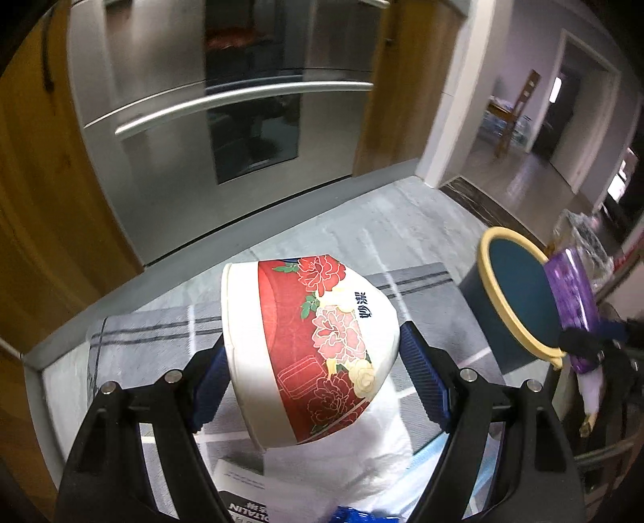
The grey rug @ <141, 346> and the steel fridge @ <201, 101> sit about 0.32 m from each other.
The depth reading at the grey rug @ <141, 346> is 0.22 m.
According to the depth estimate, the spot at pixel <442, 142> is 0.78 m from the camera.
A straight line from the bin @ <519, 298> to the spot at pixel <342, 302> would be 0.51 m long.
